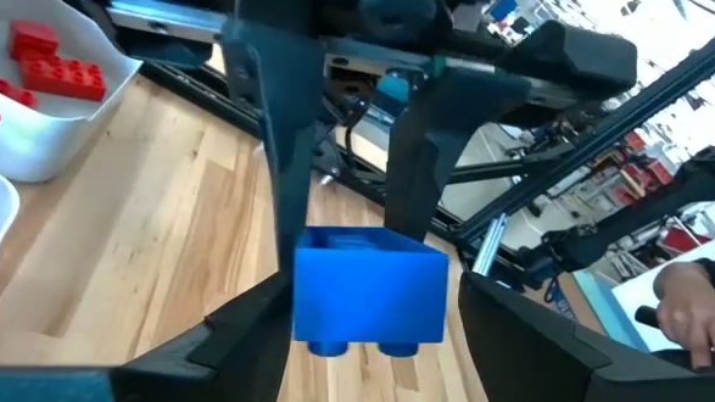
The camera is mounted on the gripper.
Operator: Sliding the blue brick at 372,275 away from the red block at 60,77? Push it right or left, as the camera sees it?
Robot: Right
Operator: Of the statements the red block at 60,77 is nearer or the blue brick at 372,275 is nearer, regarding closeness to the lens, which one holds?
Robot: The blue brick is nearer
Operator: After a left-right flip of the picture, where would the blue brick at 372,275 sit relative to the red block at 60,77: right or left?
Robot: Left
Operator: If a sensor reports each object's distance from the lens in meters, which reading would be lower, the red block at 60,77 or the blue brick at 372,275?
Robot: The blue brick
